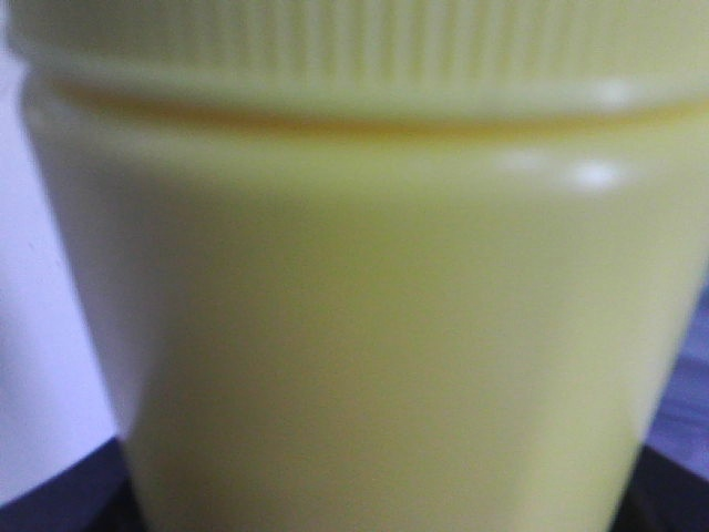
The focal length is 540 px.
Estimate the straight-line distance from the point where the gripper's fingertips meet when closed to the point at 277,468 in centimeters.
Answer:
6.2

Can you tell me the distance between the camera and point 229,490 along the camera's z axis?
60mm

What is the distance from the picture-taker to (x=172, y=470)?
0.060 meters

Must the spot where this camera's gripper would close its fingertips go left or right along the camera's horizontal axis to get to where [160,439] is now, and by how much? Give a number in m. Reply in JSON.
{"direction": "left", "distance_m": 0.023}

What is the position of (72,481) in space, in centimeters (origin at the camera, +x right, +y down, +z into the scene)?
(-3.1, 2.5, 6.1)

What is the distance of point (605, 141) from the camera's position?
0.172ft

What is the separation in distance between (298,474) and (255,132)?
0.113 feet

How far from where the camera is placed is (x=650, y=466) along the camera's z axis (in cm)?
6.1

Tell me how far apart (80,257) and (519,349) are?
4.3 centimetres

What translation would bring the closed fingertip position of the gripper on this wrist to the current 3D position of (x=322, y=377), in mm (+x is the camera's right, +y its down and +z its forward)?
(-6, -21, -66)

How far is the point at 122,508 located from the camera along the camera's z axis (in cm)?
6.1

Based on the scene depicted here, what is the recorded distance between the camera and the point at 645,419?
0.062 metres

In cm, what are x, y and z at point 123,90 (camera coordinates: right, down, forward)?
(-1.9, -1.4, 4.7)

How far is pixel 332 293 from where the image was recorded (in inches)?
1.84

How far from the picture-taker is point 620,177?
5.2 centimetres

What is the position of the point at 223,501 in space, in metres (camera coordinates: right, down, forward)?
(-0.014, 0.027, 0.060)

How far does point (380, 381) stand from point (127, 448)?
0.106 feet

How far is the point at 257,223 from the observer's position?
4.9cm

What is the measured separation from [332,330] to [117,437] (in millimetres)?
36

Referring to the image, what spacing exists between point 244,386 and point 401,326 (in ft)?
0.055

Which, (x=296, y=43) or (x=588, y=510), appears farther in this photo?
(x=588, y=510)

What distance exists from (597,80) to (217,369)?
0.043 metres

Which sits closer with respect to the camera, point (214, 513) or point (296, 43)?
point (296, 43)
